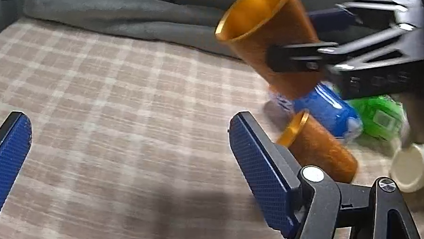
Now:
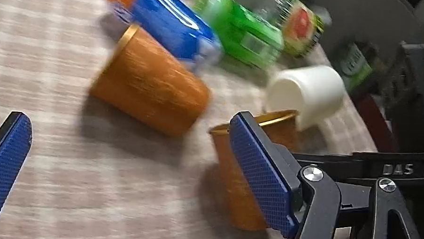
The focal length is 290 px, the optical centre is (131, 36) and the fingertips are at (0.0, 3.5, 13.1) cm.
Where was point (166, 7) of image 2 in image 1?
[321, 95]
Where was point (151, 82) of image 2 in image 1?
[319, 156]
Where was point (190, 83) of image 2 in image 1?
[346, 156]
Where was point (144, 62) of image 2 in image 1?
[315, 141]
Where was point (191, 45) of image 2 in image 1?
[342, 125]
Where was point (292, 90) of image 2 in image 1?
[414, 155]
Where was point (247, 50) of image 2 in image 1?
[376, 124]
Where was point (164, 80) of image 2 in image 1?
[328, 154]
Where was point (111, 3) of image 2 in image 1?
[272, 94]
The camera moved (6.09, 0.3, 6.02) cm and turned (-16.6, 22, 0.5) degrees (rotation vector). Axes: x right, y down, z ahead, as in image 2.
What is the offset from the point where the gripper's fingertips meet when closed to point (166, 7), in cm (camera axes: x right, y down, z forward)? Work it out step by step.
Match in image 1: (321, 95)
Lens distortion: too large to triangulate
Depth by eye ≈ 27.2 cm
Right of the camera = (x - centre x) · depth / focal length = (166 - 131) · 27.2 / 290 = 3.3 cm
Down from the camera = (y - centre y) · depth / focal length = (7 - 36) · 27.2 / 290 = -2.7 cm
From the fingertips = (right, down, depth) - fingertips = (3.3, -2.7, 27.2) - (0.0, 3.5, 13.1) = (3.3, -6.2, 14.1) cm
Between the fingers? no
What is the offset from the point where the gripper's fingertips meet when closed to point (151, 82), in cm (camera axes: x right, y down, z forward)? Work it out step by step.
Match in image 1: (319, 156)
Lens distortion: too large to triangulate
Depth by eye ≈ 20.7 cm
Right of the camera = (x - centre x) · depth / focal length = (151 - 131) · 20.7 / 290 = 1.4 cm
Down from the camera = (y - centre y) · depth / focal length = (82 - 36) · 20.7 / 290 = 3.3 cm
From the fingertips = (right, down, depth) - fingertips = (1.4, 3.3, 20.7) - (0.0, 3.5, 13.1) = (1.4, -0.2, 7.6) cm
Between the fingers? no
